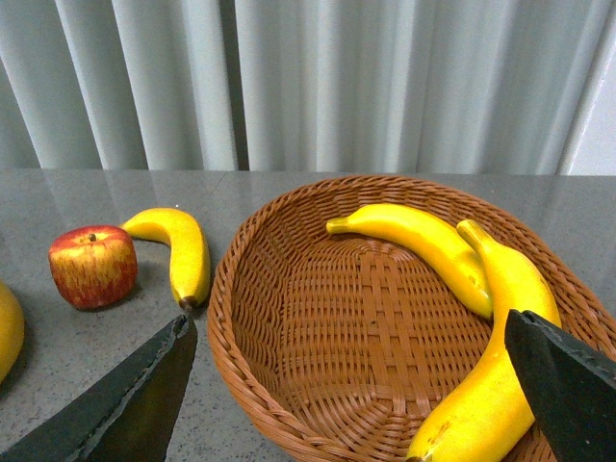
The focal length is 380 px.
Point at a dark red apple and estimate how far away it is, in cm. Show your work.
Location: (92, 259)
Edge pixels: (84, 227), (104, 305)
Size in pixels = sqrt((104 - 84)**2 + (305 - 227)**2) = 81 px
Actual size ~ 7.3 cm
Depth = focal length * actual size / size in pixels = 380 * 7.3 / 81 = 34.2 cm
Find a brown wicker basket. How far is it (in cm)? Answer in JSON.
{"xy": [341, 339], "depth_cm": 29.5}
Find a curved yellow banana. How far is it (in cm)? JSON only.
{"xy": [484, 416], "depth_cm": 19.1}
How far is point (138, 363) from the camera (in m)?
0.077
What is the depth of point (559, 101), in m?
0.577
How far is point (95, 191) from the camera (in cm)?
58.0
